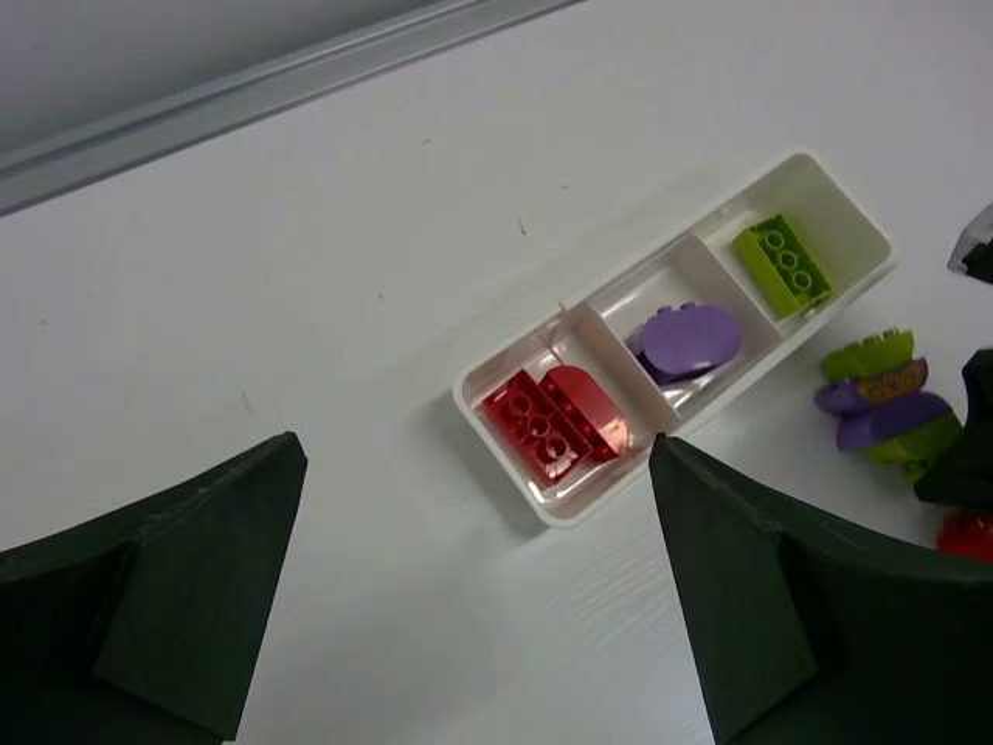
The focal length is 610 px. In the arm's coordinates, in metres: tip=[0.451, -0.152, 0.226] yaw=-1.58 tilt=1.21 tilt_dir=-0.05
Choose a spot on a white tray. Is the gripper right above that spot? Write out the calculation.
White tray: at (691, 264)
Where the gripper would land: (454, 528)
Offset right in the image: about 0.150 m
Offset up in the image: about 0.164 m
Image right, in the arm's axes = (cos(yaw), sin(yaw)) = (cos(-1.58), sin(-1.58)) = (-0.009, -1.000)
Image up, in the arm's axes = (-sin(yaw), cos(yaw)) = (1.000, -0.009)
Move = offset right * image right + offset up * image up = 0.150 * (-0.009, -1.000) + 0.164 * (1.000, -0.009) = (0.163, -0.151) m
Target = tip + move = (0.451, -0.152) + (0.163, -0.151) = (0.614, -0.303) m
Length of the move = sqrt(0.163^2 + (-0.151)^2) = 0.222 m
Lined up (within 0.02 m)? 0.222 >= 0.02, so no
